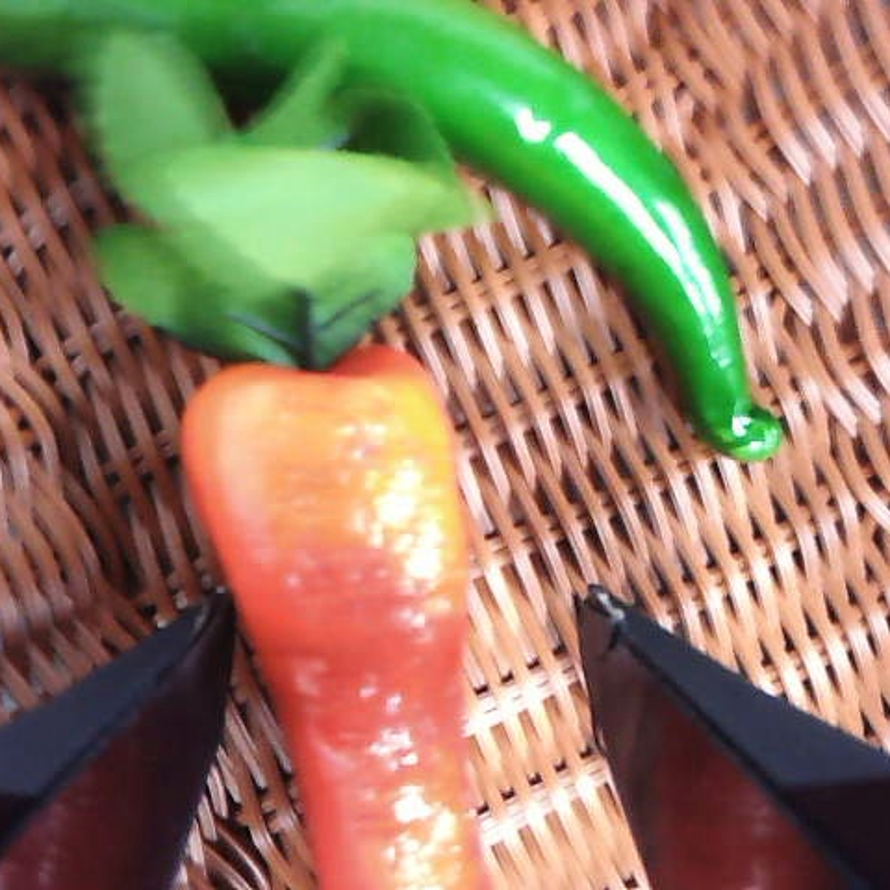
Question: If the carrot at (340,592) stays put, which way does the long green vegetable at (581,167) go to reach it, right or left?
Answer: Left.

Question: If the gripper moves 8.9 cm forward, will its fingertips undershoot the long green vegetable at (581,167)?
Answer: Nope.

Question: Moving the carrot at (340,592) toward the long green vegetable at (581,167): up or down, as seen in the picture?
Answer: Up.

